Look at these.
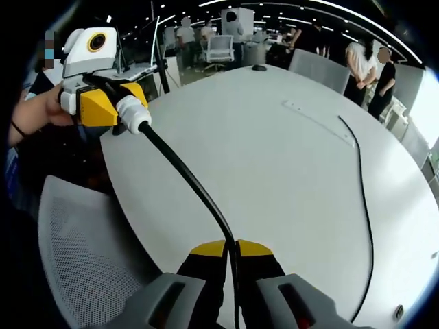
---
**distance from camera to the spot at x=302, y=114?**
42.9 cm

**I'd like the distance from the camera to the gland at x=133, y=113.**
7.9 cm

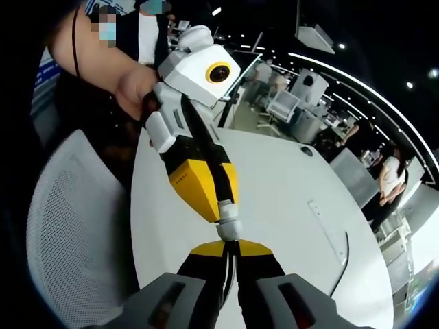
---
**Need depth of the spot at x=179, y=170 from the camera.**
9.8 cm

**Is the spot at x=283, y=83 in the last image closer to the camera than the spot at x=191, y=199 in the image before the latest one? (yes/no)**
no

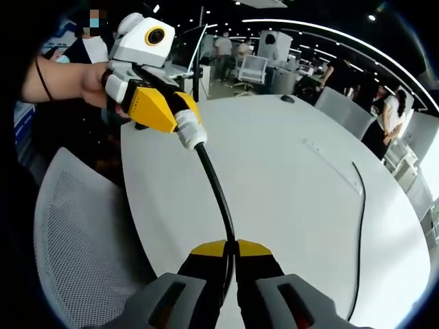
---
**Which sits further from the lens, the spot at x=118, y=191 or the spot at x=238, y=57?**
the spot at x=238, y=57

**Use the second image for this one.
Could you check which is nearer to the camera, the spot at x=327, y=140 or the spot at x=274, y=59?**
the spot at x=327, y=140

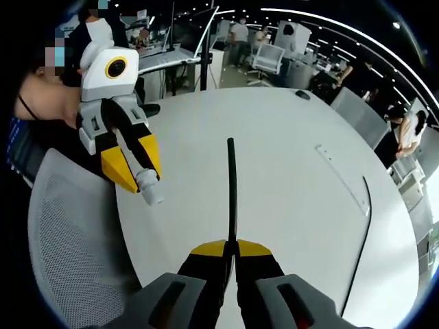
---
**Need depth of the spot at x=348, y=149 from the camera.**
47.6 cm

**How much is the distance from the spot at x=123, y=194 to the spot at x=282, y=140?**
44.4 cm

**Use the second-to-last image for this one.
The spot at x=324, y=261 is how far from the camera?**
20.3 cm

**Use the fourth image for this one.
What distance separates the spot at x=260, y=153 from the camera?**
36.4 cm

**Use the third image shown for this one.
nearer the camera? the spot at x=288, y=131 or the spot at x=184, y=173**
the spot at x=184, y=173

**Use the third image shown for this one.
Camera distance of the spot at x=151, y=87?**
9.2 cm

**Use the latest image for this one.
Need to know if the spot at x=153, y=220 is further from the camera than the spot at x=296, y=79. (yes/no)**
no

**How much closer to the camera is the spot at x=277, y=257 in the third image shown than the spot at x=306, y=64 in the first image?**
50.7 cm

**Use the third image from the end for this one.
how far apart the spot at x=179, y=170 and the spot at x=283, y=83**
385.0 cm

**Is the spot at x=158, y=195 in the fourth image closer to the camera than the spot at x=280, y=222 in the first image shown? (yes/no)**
yes

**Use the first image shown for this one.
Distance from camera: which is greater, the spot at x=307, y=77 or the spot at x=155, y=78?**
the spot at x=155, y=78

